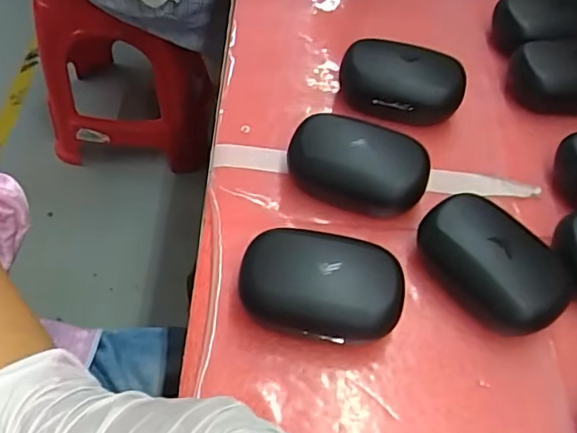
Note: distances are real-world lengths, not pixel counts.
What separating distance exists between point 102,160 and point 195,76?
1.201 ft

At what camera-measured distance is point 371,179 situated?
1.102 ft

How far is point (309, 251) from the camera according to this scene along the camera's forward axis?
11.67 inches

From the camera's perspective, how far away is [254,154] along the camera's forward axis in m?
0.381

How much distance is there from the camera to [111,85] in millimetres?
1613

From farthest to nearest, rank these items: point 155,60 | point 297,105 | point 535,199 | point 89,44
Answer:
point 89,44
point 155,60
point 297,105
point 535,199

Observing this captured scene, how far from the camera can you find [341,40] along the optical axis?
1.497 feet

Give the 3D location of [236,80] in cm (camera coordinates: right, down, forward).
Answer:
(-3.9, -10.3, 43.1)

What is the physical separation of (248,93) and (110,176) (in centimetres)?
104.3

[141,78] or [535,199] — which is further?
[141,78]

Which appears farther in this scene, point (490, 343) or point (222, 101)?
point (222, 101)

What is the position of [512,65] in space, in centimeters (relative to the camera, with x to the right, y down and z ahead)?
(16.9, -11.4, 42.7)

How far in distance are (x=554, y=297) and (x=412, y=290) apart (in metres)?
0.074

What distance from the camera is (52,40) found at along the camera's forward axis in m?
1.145

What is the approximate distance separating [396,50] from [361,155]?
102 mm

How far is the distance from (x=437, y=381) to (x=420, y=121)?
0.182 m

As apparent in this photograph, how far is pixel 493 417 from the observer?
0.947ft

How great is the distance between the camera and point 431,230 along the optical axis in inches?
12.58

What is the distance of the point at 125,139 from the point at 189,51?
329 millimetres

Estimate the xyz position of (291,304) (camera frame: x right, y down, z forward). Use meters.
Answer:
(0.001, 0.045, 0.289)

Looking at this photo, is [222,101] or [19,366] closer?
[19,366]

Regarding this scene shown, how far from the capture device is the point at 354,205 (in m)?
0.355

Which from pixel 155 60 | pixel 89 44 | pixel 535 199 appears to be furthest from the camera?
pixel 89 44
